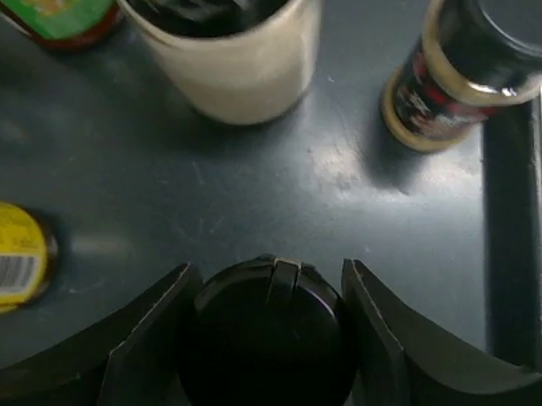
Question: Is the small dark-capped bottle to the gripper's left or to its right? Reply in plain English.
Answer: From what I can see, right.

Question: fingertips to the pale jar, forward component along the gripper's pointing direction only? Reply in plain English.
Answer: About 1.5 inches.

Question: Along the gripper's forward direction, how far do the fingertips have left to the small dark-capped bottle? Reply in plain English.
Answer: The small dark-capped bottle: 1.0 inches.

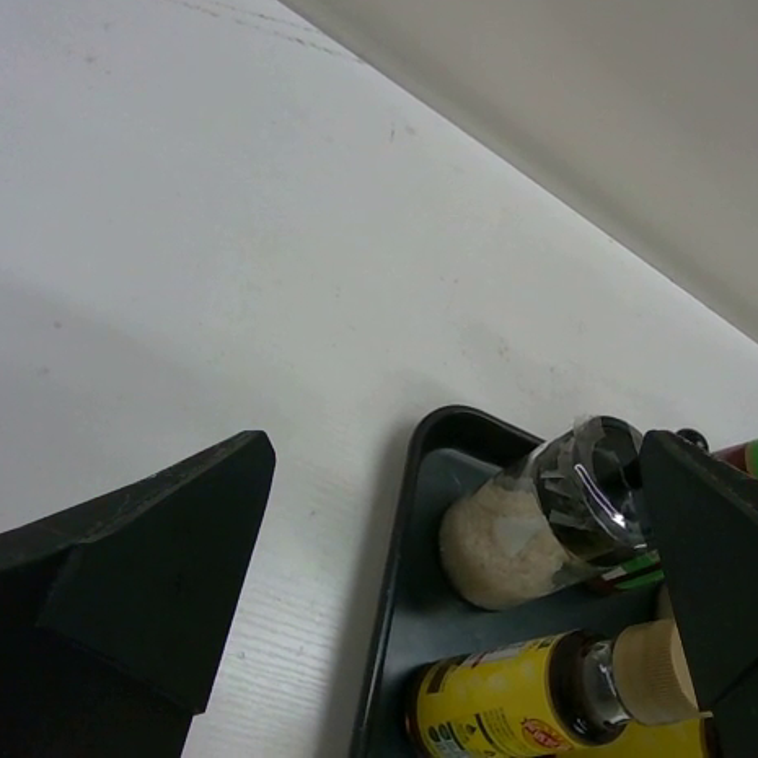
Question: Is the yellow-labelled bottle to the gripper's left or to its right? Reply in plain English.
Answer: From what I can see, right.

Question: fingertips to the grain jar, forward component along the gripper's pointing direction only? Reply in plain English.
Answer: About 1.6 inches.

